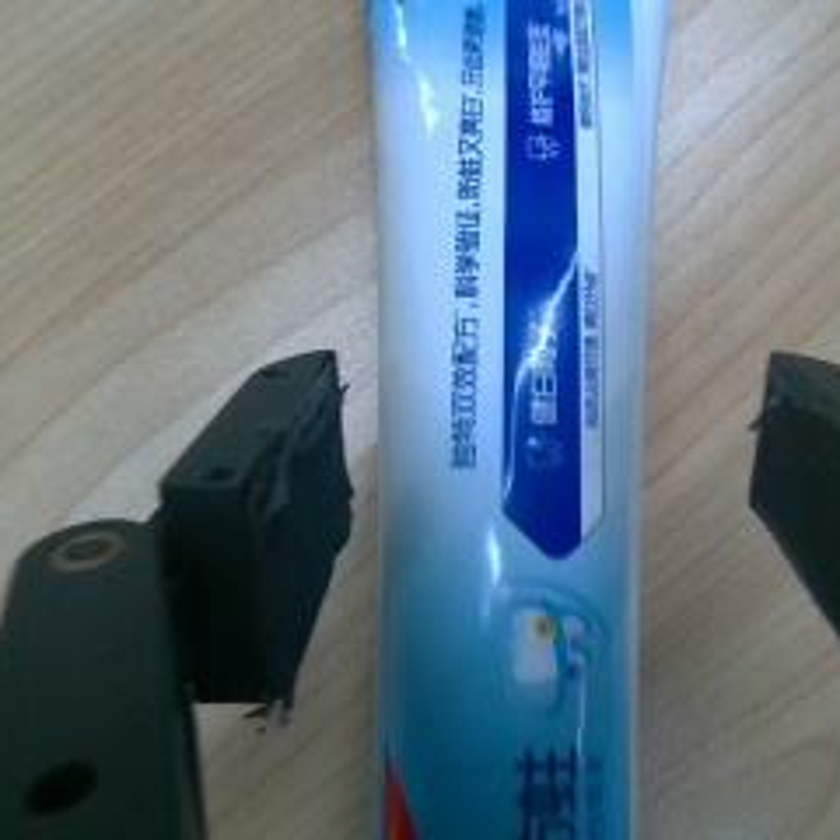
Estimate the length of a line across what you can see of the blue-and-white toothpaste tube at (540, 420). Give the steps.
True size ~ 3.7 cm
Edges: (383, 420), (638, 420)
Size in the image = 638 - 383 = 255 px
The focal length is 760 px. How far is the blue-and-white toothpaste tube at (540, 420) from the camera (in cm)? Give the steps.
Distance from the camera = focal length * true size / size in the image = 760 * 3.7 / 255 = 11.0 cm
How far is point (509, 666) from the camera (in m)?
0.102
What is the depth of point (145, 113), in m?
0.139
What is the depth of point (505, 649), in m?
0.102
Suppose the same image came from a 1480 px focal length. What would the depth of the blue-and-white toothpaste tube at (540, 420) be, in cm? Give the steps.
Distance from the camera = focal length * true size / size in the image = 1480 * 3.7 / 255 = 21.5 cm
